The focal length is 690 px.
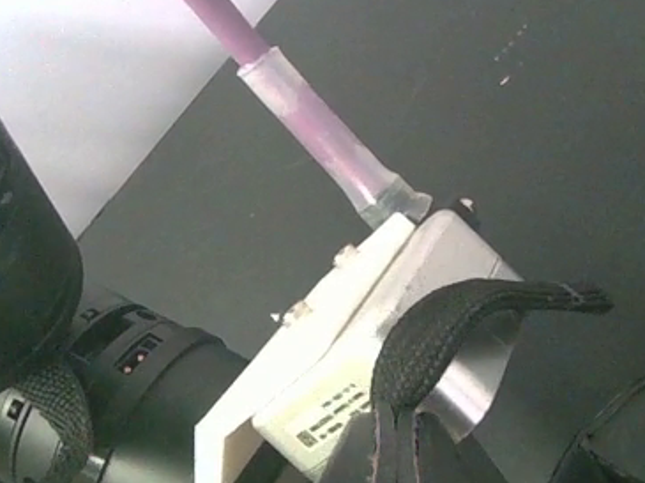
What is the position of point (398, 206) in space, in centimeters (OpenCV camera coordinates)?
(1.5, -0.7, 13.2)

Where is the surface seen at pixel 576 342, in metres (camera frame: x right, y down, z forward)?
(0.117, 0.046, 0.312)

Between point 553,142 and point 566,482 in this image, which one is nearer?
point 566,482

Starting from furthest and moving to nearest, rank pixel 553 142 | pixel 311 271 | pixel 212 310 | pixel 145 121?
pixel 145 121 → pixel 212 310 → pixel 311 271 → pixel 553 142

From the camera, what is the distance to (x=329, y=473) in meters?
0.077

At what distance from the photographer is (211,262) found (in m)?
0.497

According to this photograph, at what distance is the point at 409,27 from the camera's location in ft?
1.585

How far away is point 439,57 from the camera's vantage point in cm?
45.0

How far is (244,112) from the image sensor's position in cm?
55.8

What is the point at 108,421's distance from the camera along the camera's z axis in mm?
165

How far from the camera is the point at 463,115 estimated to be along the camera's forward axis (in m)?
0.414

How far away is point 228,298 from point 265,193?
3.10 inches

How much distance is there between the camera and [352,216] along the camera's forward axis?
433 mm

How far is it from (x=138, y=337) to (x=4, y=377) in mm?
38

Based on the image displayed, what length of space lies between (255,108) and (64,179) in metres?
0.232

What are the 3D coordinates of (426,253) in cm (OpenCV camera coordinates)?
(1.8, 0.2, 11.7)

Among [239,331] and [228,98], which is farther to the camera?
[228,98]

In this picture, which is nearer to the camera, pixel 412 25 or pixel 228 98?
pixel 412 25

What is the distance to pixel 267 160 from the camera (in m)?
0.511

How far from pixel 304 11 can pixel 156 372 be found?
18.04 inches

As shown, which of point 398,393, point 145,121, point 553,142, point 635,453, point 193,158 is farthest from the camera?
point 145,121

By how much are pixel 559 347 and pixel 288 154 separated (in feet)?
0.829

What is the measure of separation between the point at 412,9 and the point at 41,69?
333 millimetres
